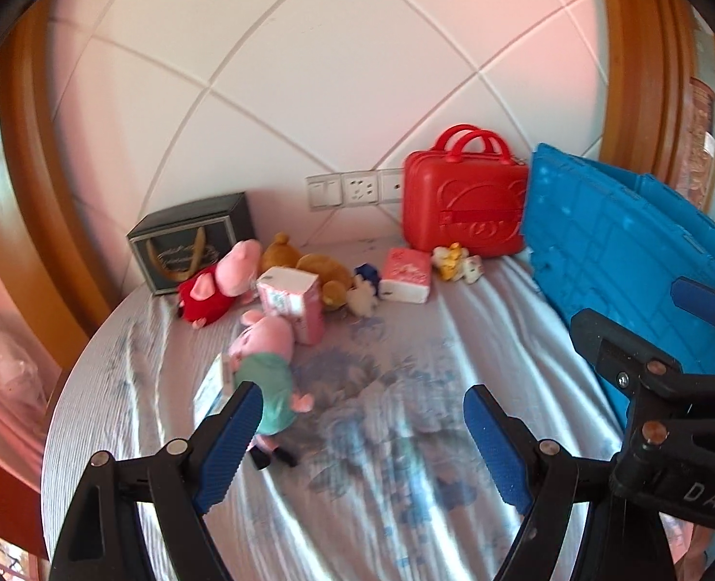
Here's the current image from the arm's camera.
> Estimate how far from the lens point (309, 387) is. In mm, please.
The depth is 423 millimetres.
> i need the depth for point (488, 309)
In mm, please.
The depth is 507 millimetres.
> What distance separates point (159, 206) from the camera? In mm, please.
Somewhere near 557 millimetres.
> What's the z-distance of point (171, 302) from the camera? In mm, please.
The depth is 567 millimetres.
